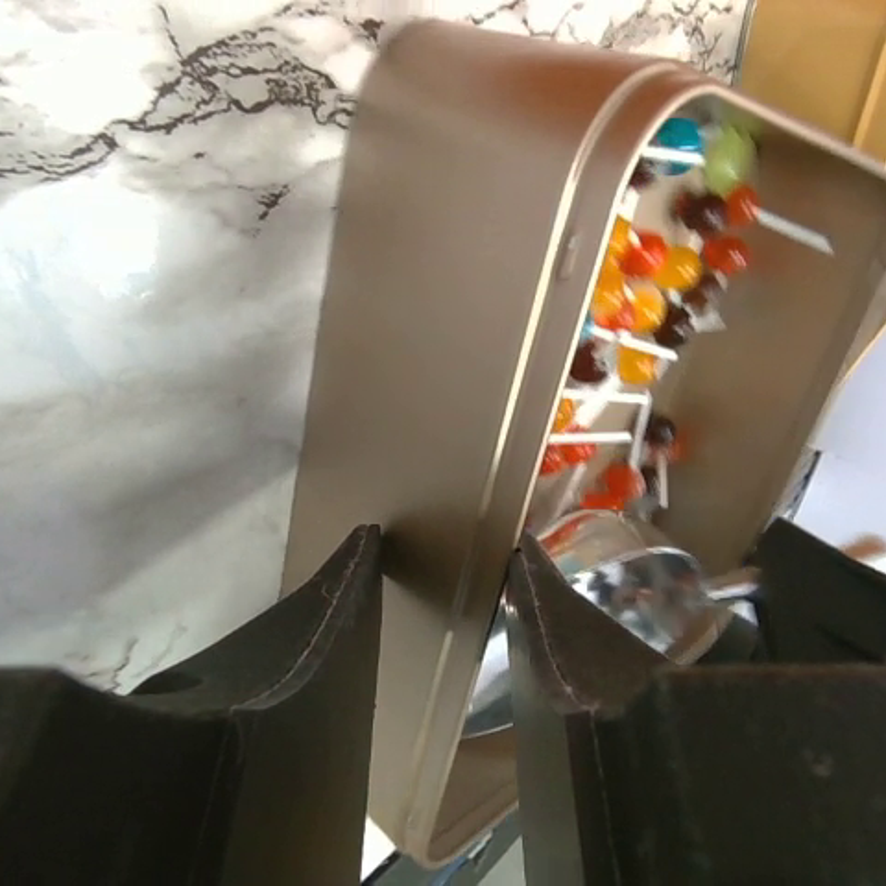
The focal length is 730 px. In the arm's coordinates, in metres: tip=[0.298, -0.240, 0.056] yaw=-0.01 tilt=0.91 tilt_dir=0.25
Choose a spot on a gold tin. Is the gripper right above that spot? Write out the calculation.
Gold tin: at (495, 143)
Where the gripper would land: (319, 464)
Gap right in the image ≈ 0.014 m
Gap up in the image ≈ 0.075 m
Image right, in the arm's axes = (cos(yaw), sin(yaw)) = (cos(-0.01), sin(-0.01)) = (1.000, -0.010)
Image up, in the arm's axes = (-sin(yaw), cos(yaw)) = (0.010, 1.000)
Move = gap right · image right + gap up · image up = 0.014 · (1.000, -0.010) + 0.075 · (0.010, 1.000) = (0.015, 0.075) m
Goal = tip + move = (0.298, -0.240) + (0.015, 0.075) = (0.313, -0.165) m
Length of the move = √(0.015² + 0.075²) = 0.076 m
Lined up (within 0.02 m)? 0.076 ≥ 0.02, so no
